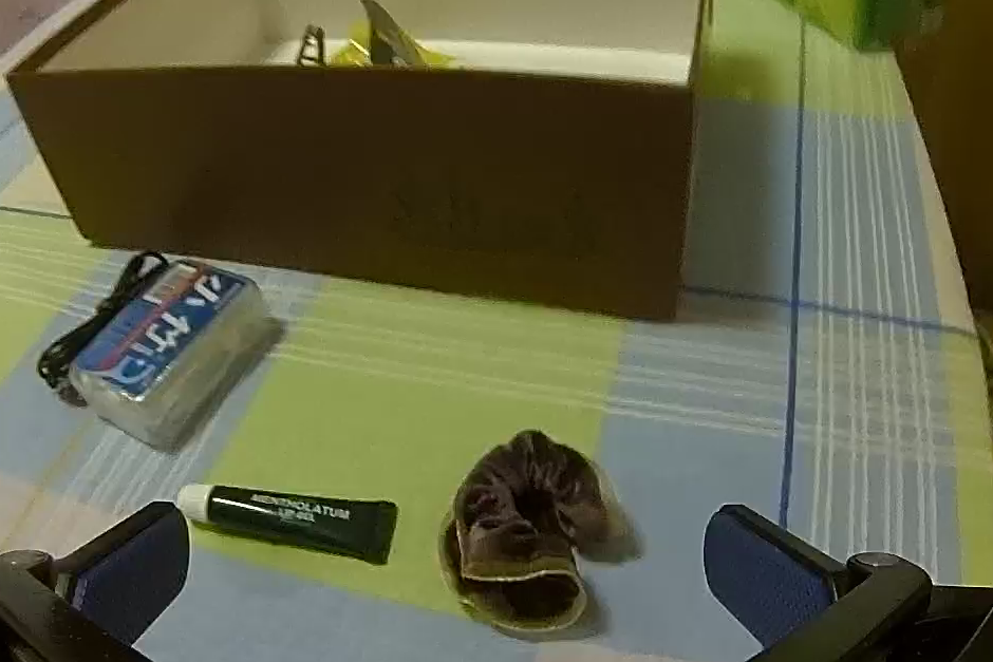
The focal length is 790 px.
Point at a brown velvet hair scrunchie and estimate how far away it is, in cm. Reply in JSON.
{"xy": [535, 531], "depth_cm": 23.9}
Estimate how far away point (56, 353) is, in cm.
34.1
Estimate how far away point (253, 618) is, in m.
0.262
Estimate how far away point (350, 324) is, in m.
0.361
